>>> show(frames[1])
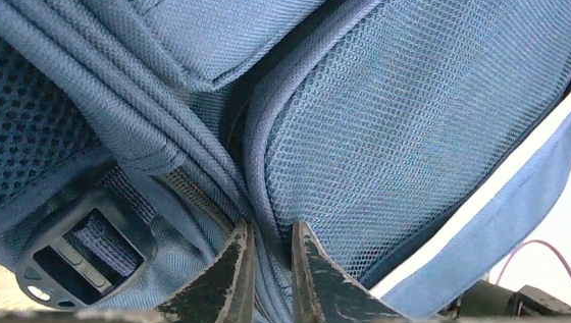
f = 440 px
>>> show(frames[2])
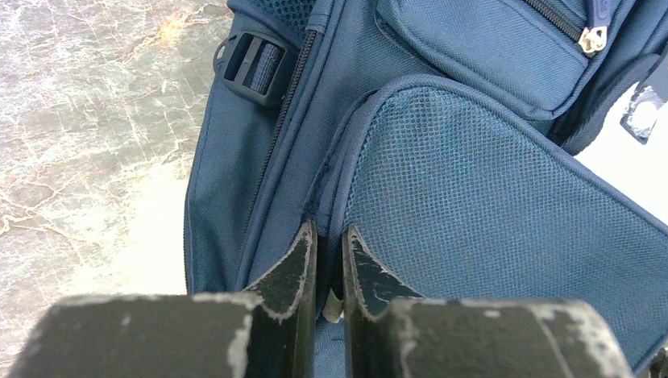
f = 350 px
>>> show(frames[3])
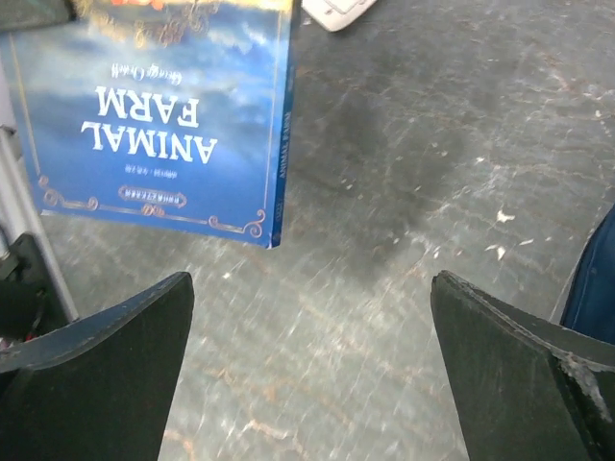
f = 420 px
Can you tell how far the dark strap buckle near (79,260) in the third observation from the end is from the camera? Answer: From the look of it, the dark strap buckle near (79,260) in the third observation from the end is 14.7 cm from the camera.
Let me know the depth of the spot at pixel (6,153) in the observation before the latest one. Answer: The estimated depth of the spot at pixel (6,153) in the observation before the latest one from the camera is 20.5 cm.
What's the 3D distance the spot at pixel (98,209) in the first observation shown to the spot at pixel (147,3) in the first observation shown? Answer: distance from the spot at pixel (98,209) in the first observation shown to the spot at pixel (147,3) in the first observation shown is roughly 7.5 cm
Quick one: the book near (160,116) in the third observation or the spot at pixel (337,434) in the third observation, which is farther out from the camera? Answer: When the spot at pixel (337,434) in the third observation and the book near (160,116) in the third observation are compared by camera distance, the farther is the spot at pixel (337,434) in the third observation.
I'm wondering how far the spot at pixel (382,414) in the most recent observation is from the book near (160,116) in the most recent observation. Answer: A straight line from the book near (160,116) in the most recent observation to the spot at pixel (382,414) in the most recent observation would be 23.3 cm long.
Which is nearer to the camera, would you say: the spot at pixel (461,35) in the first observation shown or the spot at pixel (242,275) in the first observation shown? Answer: For the spot at pixel (461,35) in the first observation shown versus the spot at pixel (242,275) in the first observation shown, closer to the camera is the spot at pixel (242,275) in the first observation shown.
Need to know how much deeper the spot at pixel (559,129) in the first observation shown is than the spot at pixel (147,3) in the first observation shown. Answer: From the viewpoint, the spot at pixel (559,129) in the first observation shown is farther than the spot at pixel (147,3) in the first observation shown by approximately 13.3 cm.
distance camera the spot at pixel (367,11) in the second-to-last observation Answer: The z-distance from the camera to the spot at pixel (367,11) in the second-to-last observation is 14.8 cm.
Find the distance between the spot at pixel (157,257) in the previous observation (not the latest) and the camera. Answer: The camera depth at the spot at pixel (157,257) in the previous observation (not the latest) is 23.3 cm.
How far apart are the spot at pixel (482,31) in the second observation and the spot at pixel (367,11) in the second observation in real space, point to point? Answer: The spot at pixel (482,31) in the second observation and the spot at pixel (367,11) in the second observation are 5.6 cm apart.
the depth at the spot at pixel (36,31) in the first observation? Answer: The z-distance from the camera to the spot at pixel (36,31) in the first observation is 9.5 cm.
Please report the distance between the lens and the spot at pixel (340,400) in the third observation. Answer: The distance from the camera to the spot at pixel (340,400) in the third observation is 29.6 cm.
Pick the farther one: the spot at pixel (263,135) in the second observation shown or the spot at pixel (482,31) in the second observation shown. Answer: Of the pair the spot at pixel (263,135) in the second observation shown and the spot at pixel (482,31) in the second observation shown, the one farther out is the spot at pixel (263,135) in the second observation shown.
